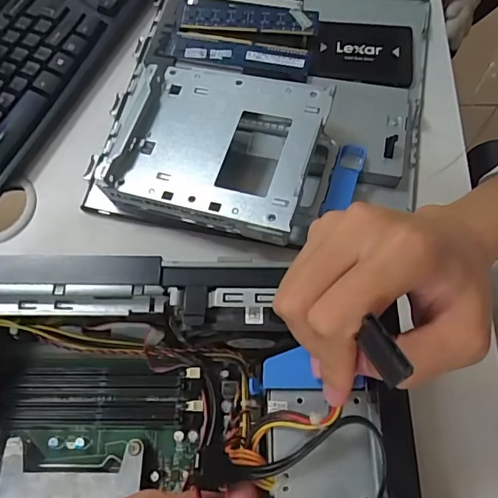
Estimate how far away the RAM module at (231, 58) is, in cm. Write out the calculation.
Edges: (170, 46), (308, 66)
Actual span ≈ 12.8 cm
Span in the image = √((308 - 170)² + (66 - 46)²) = 139 px
Focal length ≈ 450 px
Depth = focal length · actual span / span in the image = 450 · 12.8 / 139 = 41.4 cm
